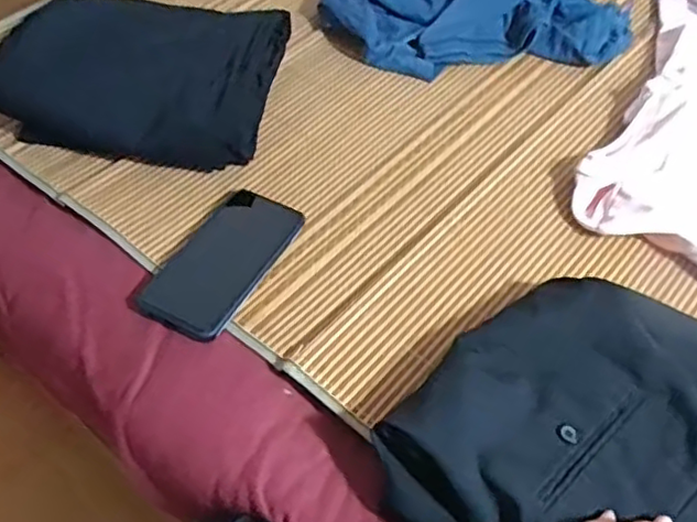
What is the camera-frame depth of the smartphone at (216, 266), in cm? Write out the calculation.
Edge pixels: (268, 198), (166, 326)
Real size parallel to the image plane: about 14.2 cm
Size in pixels = sqrt((268 - 166)^2 + (326 - 198)^2) = 164 px
Focal length: about 660 px
Distance = focal length * real size / size in pixels = 660 * 14.2 / 164 = 57.1 cm
